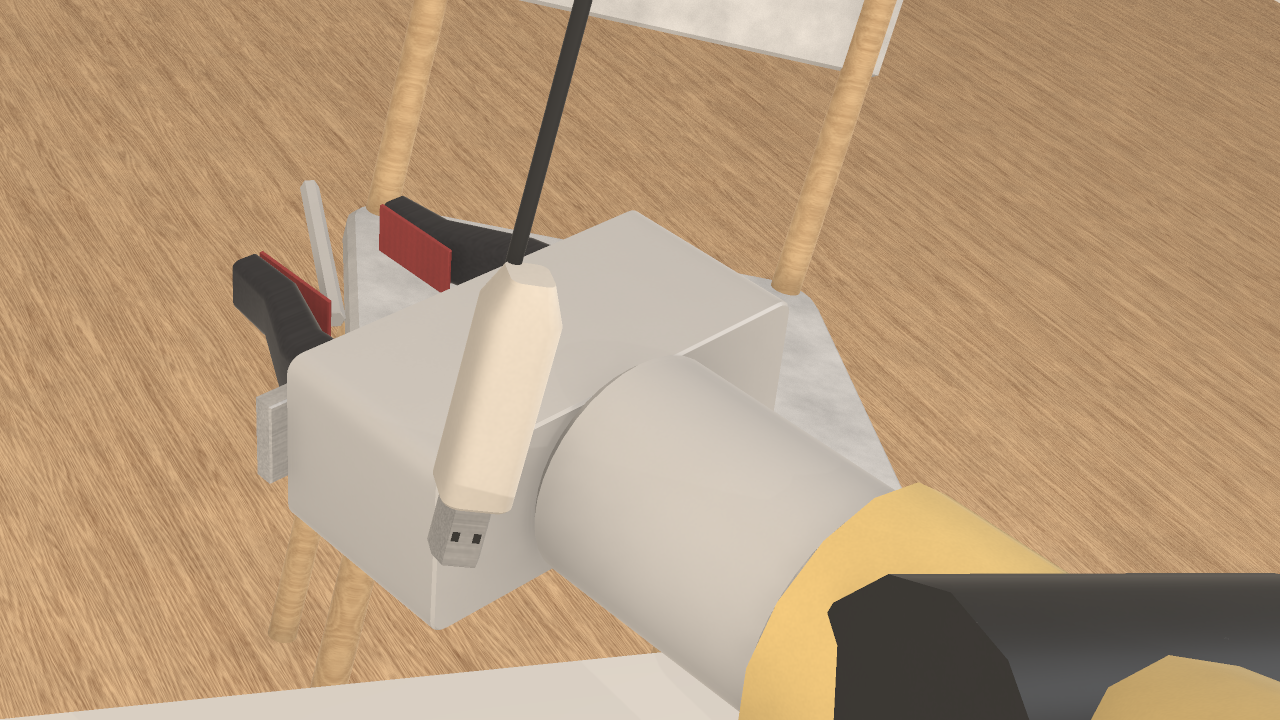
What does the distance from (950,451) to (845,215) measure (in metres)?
0.806

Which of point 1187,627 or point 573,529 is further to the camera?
point 573,529

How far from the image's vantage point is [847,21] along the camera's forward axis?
1850 millimetres

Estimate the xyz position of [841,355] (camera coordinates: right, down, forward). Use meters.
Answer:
(0.288, -0.006, 3.035)

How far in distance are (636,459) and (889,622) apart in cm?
8.3

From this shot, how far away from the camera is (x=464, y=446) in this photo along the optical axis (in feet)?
1.072

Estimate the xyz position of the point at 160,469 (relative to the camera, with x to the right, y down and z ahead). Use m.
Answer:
(-0.515, 0.118, 2.276)

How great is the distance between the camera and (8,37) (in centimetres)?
326.5

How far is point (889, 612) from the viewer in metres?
0.420

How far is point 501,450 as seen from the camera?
328 millimetres

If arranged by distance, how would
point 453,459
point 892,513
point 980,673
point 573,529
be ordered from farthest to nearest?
point 573,529
point 892,513
point 980,673
point 453,459

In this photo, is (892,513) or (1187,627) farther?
(892,513)

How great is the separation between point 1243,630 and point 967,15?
4726 millimetres

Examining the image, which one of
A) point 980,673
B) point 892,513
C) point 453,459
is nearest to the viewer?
point 453,459

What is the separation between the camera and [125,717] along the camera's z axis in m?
0.733

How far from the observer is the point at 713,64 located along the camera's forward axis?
4124mm

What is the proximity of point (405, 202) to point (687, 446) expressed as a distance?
0.151 meters

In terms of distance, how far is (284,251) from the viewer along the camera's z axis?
2846 millimetres

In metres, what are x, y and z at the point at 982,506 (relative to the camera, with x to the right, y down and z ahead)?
(0.440, 0.188, 2.725)

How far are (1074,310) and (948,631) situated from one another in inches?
122.80

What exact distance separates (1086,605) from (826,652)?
0.184ft

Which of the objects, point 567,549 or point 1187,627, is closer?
point 1187,627

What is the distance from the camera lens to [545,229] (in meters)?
3.157
